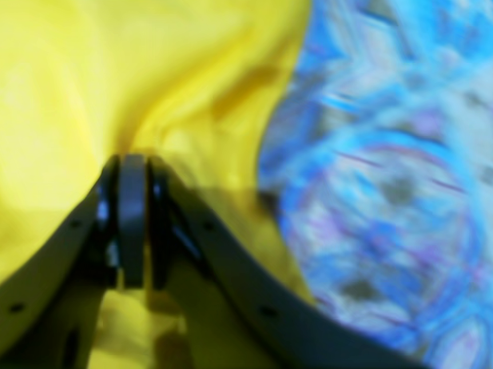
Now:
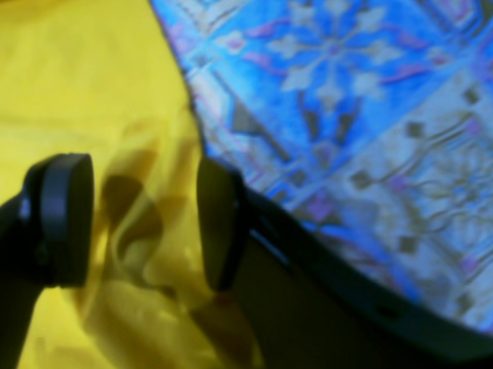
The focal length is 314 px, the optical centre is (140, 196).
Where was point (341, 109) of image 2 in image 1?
[467, 28]
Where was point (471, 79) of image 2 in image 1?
out of view
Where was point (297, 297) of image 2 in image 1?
on the gripper
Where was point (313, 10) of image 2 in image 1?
out of view
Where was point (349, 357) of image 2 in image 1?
on the gripper
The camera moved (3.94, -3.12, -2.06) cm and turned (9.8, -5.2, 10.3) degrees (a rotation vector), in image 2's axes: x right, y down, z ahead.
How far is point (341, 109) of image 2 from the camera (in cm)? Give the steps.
Match in image 1: (467, 28)
Lens distortion: too large to triangulate
Estimated depth ≈ 14.8 cm
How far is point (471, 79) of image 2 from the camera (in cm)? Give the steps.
Match in image 1: out of view, so can't triangulate
Estimated depth ≈ 14.4 cm
